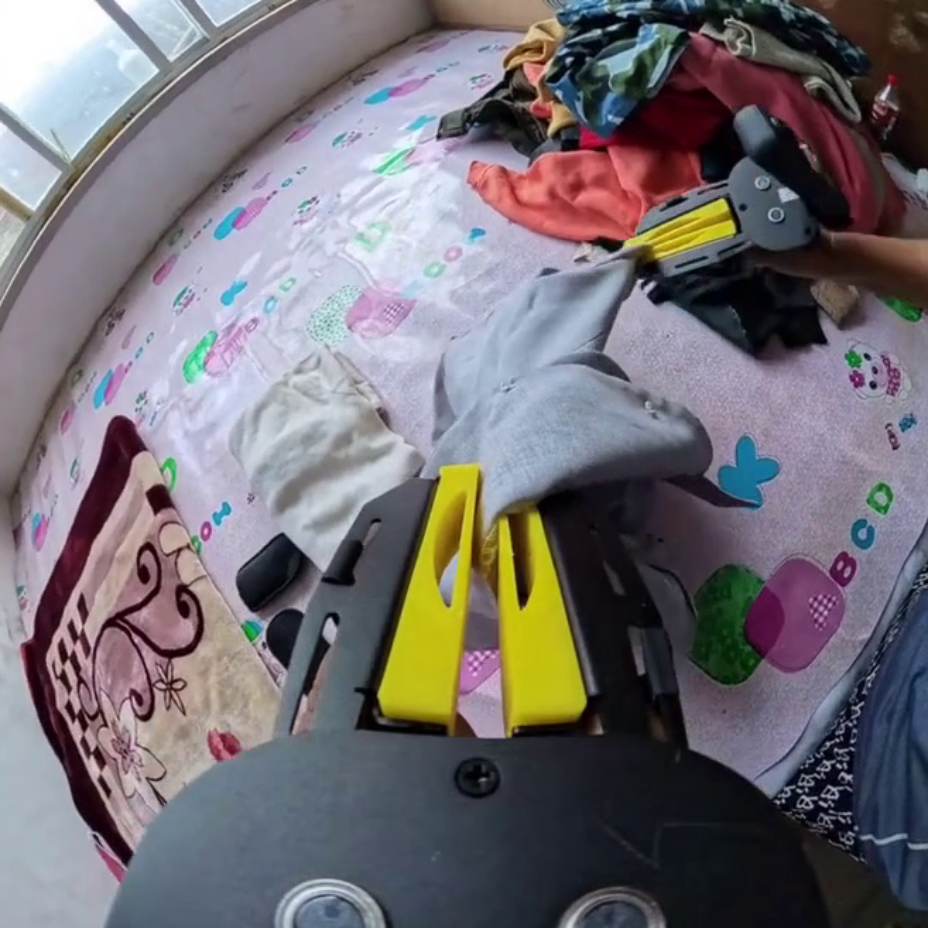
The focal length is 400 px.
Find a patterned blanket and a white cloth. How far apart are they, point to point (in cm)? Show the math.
Patterned blanket: pixel (143, 675), depth ≈ 62.4 cm
White cloth: pixel (317, 449), depth ≈ 58.3 cm
Offset in the image plane ≈ 67.0 cm
Depth offset = 62.4 - 58.3 = 4.1 cm
Total distance = √(offset in the image plane² + depth offset²) = √(67.0² + 4.1²) = 67.1 cm
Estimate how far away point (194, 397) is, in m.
0.811
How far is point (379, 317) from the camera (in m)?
0.698
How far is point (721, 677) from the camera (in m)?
0.401
